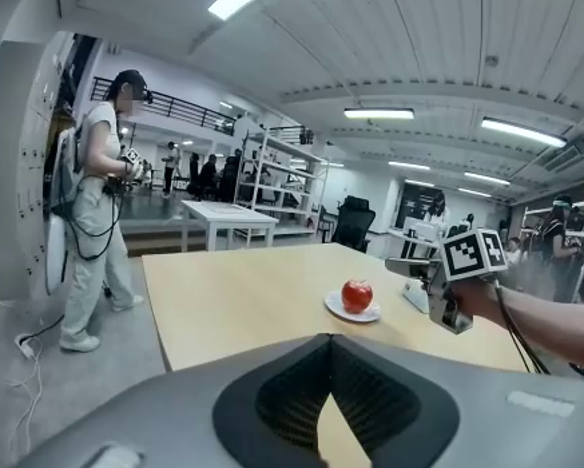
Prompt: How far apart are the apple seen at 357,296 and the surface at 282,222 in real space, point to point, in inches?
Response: Measured point to point, the apple seen at 357,296 and the surface at 282,222 are 166.8 inches apart.

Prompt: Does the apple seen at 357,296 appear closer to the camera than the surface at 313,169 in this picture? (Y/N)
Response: Y

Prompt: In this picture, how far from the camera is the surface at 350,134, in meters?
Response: The range from the camera to the surface at 350,134 is 4.499 meters.

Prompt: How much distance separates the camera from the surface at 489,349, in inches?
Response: The surface at 489,349 appears at a camera distance of 12.3 inches.

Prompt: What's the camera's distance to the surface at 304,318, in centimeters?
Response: From where the picture was taken, the surface at 304,318 is about 42.3 centimeters away.

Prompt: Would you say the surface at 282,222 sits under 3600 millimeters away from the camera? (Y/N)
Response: N

